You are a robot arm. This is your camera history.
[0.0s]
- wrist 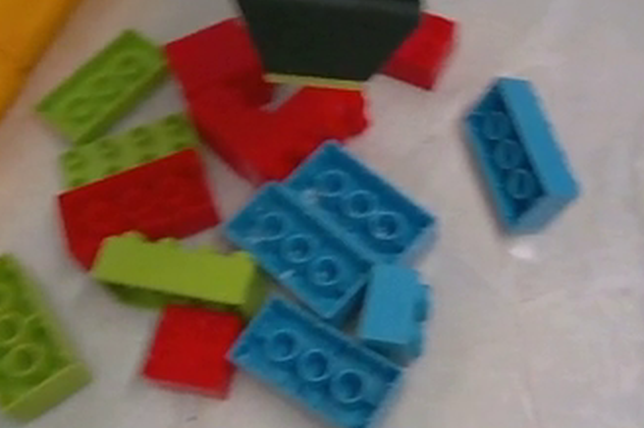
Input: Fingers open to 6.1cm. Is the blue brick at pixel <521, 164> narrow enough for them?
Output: Yes
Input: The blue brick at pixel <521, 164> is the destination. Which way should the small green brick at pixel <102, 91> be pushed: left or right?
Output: Right
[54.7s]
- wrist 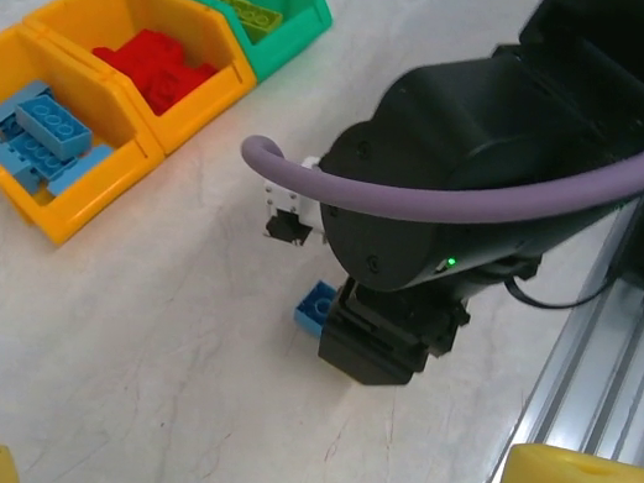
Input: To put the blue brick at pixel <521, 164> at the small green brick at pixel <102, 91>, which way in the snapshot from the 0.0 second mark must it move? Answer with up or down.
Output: Up
